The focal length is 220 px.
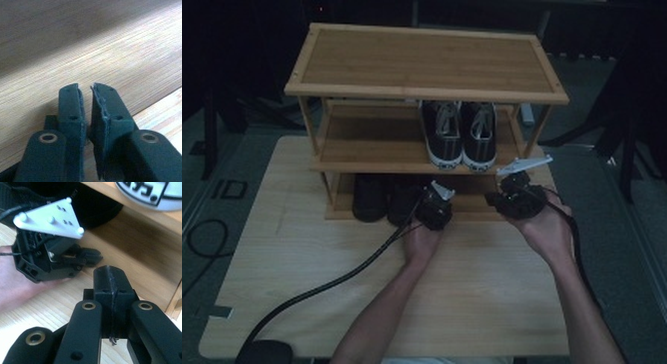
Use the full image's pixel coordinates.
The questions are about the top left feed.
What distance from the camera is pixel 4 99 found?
119mm

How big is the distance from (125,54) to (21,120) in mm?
77

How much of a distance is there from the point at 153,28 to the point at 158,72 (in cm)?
4.0

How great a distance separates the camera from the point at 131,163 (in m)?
0.072

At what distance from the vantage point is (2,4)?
16.5 centimetres

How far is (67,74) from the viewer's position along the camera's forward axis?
133mm

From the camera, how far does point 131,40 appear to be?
154 millimetres

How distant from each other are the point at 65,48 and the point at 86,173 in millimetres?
84

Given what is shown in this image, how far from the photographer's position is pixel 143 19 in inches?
6.61

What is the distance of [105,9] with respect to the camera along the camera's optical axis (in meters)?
0.170

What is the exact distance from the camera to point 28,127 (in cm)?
11.1

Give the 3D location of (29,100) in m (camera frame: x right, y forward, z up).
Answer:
(-0.034, 0.120, -0.005)

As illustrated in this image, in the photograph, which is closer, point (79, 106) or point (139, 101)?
point (79, 106)

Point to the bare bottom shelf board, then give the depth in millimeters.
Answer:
(94,39), 152 millimeters

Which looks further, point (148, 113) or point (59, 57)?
point (59, 57)

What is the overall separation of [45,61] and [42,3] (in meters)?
0.058

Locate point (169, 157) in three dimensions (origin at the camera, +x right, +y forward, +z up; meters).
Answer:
(0.022, 0.064, -0.019)

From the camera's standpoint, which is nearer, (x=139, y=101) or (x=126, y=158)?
(x=126, y=158)
